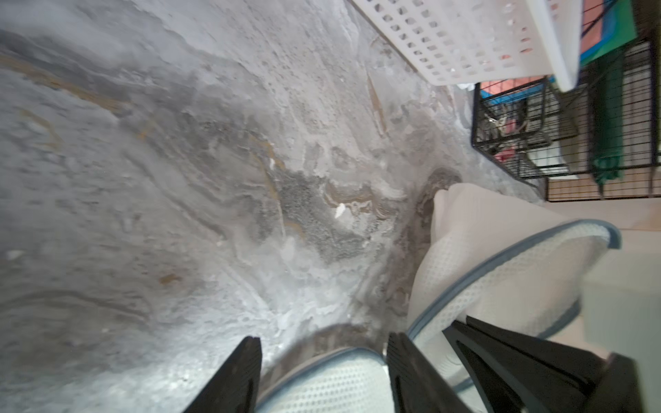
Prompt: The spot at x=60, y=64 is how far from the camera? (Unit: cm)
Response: 9.1 centimeters.

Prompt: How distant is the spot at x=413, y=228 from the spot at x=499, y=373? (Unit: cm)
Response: 11.9 centimeters.

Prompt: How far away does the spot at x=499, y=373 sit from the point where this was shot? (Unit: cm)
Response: 14.2 centimeters.

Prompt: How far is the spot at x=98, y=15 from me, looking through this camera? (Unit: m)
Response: 0.097 meters.

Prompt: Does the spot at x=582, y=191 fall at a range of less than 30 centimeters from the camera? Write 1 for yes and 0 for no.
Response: 0

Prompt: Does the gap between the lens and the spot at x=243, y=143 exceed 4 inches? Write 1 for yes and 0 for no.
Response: 1

